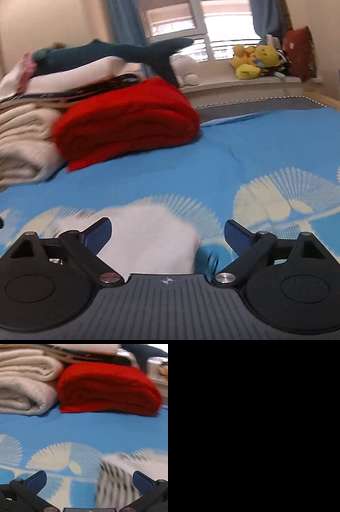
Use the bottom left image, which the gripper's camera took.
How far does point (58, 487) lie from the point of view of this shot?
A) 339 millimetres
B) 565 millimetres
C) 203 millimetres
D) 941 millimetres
A

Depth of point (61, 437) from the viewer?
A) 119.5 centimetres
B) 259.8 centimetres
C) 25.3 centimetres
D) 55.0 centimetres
D

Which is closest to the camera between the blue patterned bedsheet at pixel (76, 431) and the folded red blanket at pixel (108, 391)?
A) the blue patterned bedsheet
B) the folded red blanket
A

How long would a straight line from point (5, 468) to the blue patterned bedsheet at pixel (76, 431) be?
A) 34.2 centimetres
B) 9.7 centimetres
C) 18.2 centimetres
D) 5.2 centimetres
A

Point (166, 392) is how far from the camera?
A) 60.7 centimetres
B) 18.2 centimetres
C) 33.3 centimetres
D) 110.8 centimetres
D

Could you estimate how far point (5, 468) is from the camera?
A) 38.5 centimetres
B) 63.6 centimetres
A

